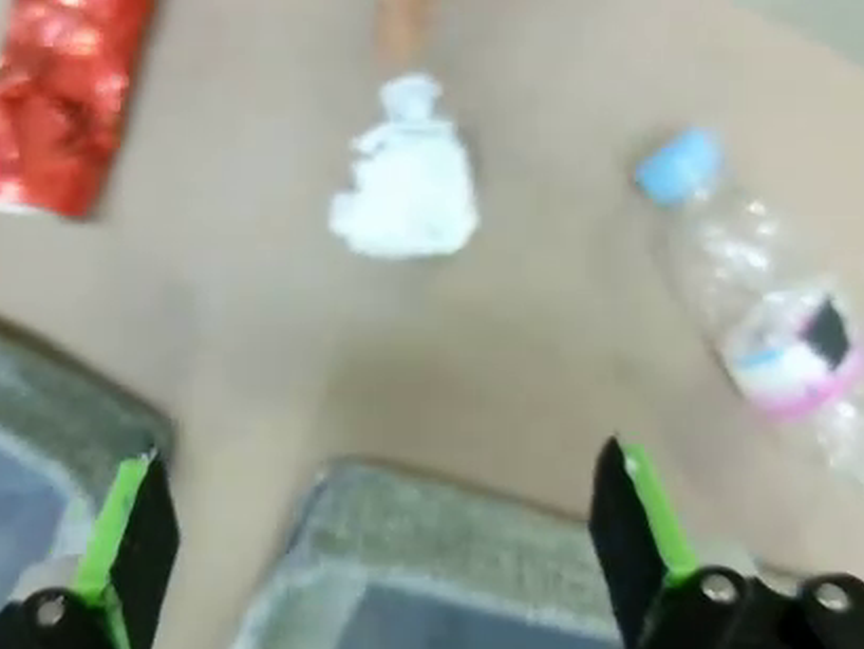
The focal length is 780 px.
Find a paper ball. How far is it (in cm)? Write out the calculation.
Location: (406, 184)
Edge pixels: (391, 81), (407, 257)
Apparent size = sqrt((407 - 391)^2 + (257 - 81)^2) = 177 px
Actual size: about 6.7 cm
Depth = focal length * actual size / apparent size = 780 * 6.7 / 177 = 29.5 cm
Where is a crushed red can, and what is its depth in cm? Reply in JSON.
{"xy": [64, 60], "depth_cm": 28.5}
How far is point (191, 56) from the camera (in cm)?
31.8
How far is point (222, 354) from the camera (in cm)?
32.3
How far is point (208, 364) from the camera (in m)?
0.324
